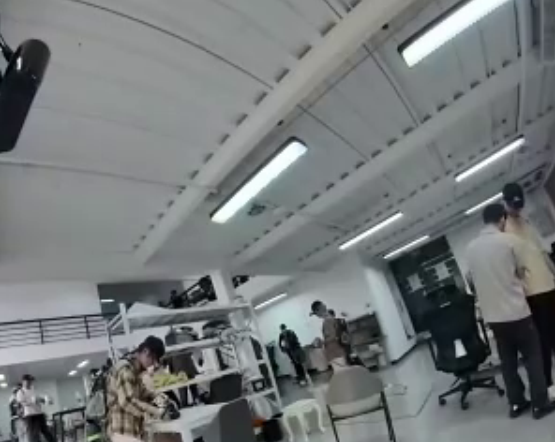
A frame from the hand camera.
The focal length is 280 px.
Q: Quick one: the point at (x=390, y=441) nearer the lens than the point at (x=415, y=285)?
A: Yes.
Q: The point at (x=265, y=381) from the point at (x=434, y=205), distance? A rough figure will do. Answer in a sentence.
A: It's about 4.7 m.
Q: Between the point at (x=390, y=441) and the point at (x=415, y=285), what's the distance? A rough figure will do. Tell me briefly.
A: ~4.2 m
